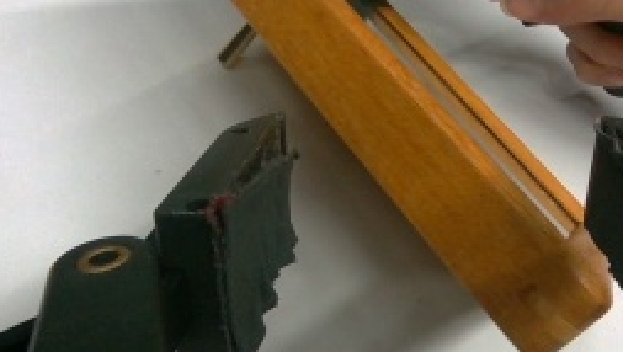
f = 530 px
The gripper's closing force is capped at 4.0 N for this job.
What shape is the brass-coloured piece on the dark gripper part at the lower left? It is a round ring with a hole in the middle.
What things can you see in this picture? A wooden frame-like object, dark gripper fingers, part of a hand, and a white surface.
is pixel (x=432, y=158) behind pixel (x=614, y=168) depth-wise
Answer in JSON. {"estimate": true}
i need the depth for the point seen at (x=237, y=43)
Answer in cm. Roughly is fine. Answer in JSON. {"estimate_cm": 22}
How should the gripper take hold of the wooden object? Gently, by its solid wooden edge.
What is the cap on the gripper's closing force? The closing force is capped at 4.0 N.
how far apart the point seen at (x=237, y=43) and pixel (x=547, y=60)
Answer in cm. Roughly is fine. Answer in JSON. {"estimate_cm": 18}
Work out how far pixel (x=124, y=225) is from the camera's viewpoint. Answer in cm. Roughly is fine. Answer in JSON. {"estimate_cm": 18}
